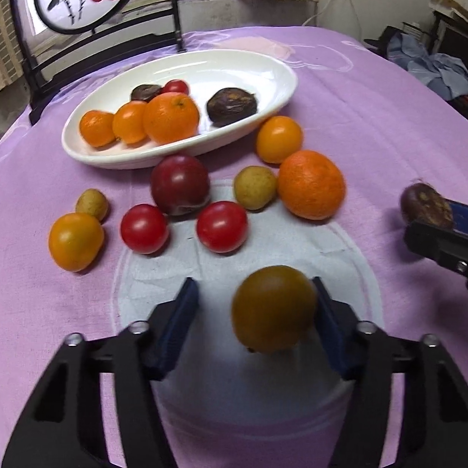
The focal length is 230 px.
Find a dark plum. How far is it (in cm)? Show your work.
Pixel: (180, 184)
Edges: (150, 192), (209, 176)
Span in the image = sqrt((209 - 150)**2 + (192 - 176)**2) = 61 px
True span ~ 3.6 cm
Depth = focal length * true span / span in the image = 230 * 3.6 / 61 = 13.6 cm
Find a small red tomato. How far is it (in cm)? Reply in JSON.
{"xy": [176, 87], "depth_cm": 20.1}
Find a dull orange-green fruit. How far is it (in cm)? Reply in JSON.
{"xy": [273, 309], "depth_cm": 8.8}
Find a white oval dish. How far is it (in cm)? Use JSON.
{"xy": [255, 67], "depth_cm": 25.0}
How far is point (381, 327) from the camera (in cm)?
10.8
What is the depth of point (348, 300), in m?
0.12
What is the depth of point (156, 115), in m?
0.15
